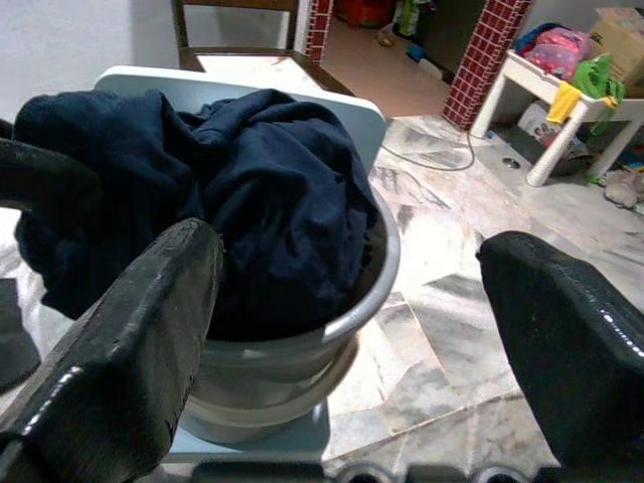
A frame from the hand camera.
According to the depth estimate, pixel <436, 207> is 154.3 cm from the camera.
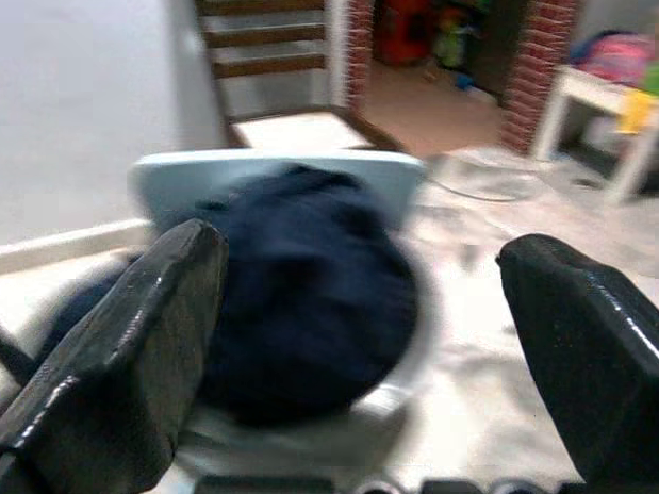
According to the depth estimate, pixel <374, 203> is 43.1 cm from the camera.
